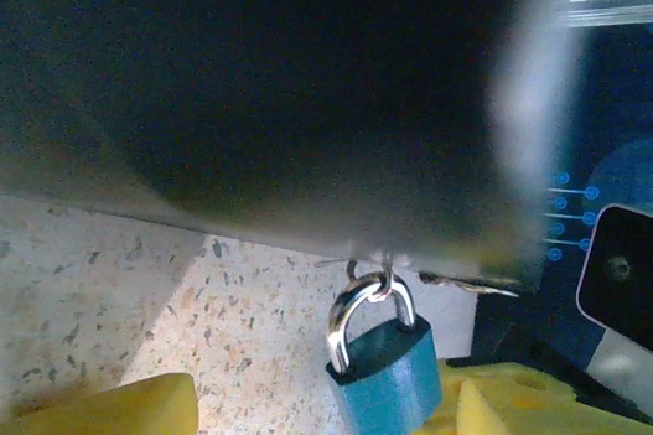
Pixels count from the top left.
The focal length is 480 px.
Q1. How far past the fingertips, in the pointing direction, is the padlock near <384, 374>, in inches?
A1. 0.3in from the fingertips.

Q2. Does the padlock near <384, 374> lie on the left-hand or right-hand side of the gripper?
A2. For the padlock near <384, 374>, it's right.

